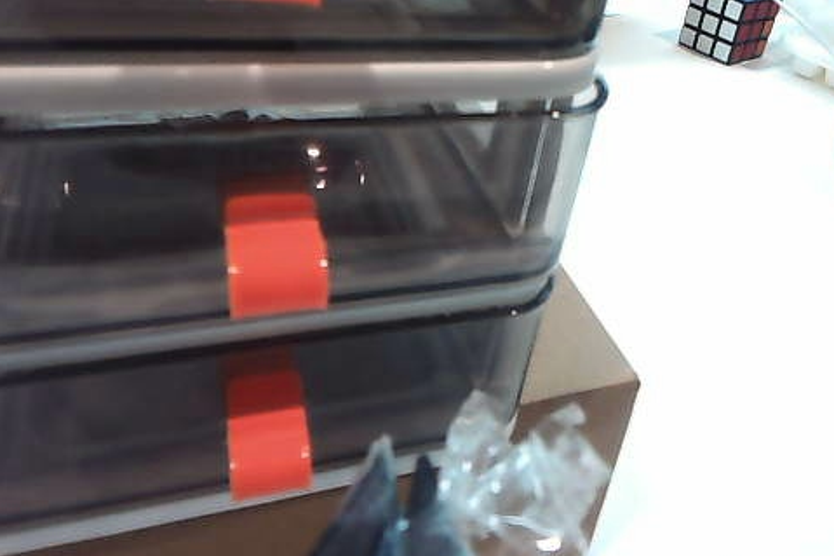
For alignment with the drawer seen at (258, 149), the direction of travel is left.
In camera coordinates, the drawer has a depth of 6 in.
